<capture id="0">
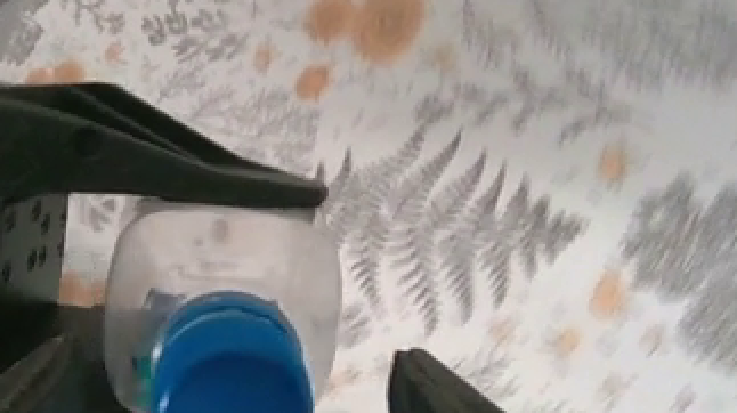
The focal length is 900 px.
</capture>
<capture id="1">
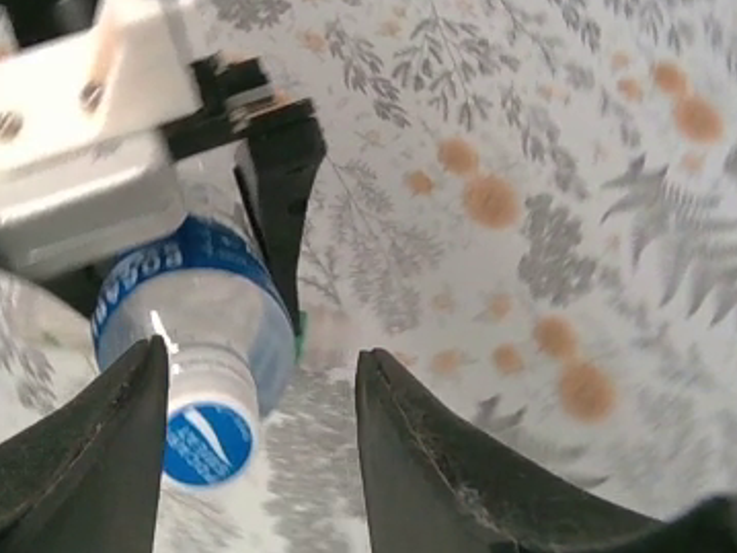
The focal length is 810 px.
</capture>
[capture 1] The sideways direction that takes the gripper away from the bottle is right.
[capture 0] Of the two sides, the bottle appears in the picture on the left.
